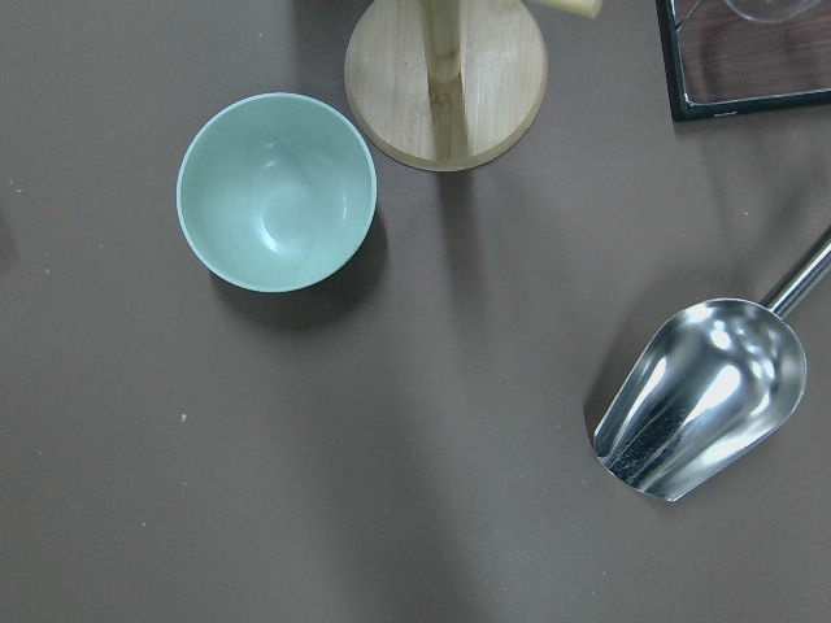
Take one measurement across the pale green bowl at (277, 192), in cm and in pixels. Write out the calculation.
Actual size ~ 13.3 cm
Opposite edges: (177, 192), (375, 192)
Size in the image = 375 - 177 = 198 px
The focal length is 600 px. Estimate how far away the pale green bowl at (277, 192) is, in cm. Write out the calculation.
Distance from the camera = focal length * actual size / size in the image = 600 * 13.3 / 198 = 40.3 cm
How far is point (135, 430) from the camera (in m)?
0.45
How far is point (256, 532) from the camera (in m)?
0.44
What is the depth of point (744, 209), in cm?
43.1
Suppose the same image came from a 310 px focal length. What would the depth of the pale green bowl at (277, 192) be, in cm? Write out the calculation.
Distance from the camera = focal length * actual size / size in the image = 310 * 13.3 / 198 = 20.8 cm
